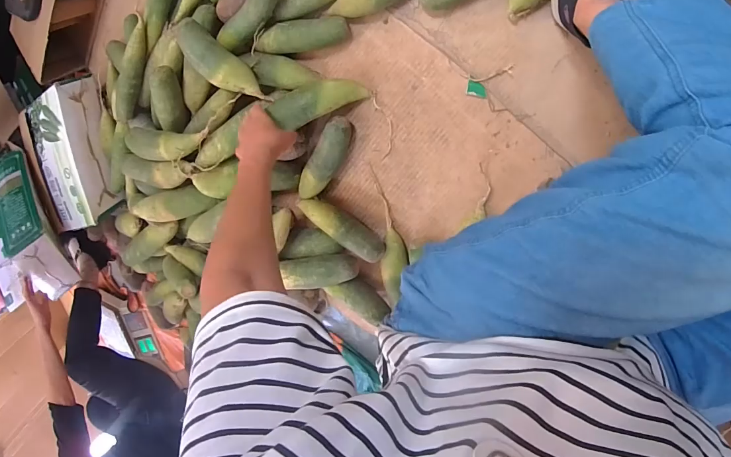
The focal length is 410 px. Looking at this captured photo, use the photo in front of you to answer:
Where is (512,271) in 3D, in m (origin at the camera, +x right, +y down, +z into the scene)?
(0.106, 0.032, 0.282)

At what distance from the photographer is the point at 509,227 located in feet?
1.002

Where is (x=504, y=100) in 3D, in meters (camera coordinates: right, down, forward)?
(0.202, -0.194, 0.563)

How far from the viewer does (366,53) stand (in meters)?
0.627

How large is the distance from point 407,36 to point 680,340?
22.27 inches

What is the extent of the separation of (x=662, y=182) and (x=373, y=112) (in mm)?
525

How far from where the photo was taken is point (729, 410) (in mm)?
258

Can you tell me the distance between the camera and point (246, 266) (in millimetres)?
352

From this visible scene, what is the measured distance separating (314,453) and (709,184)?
0.786ft

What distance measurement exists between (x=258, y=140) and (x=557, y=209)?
14.49 inches

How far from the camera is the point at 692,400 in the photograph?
0.289 metres

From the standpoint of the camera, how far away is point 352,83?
2.056 ft

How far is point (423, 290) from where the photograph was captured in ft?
1.230

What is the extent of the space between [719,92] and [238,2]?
0.692 meters

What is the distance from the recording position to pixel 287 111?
619mm

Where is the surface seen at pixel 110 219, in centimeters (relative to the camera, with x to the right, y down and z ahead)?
(-77.9, -1.6, 104.7)

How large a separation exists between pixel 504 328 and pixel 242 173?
0.322 meters

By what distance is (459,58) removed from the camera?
56.4 cm
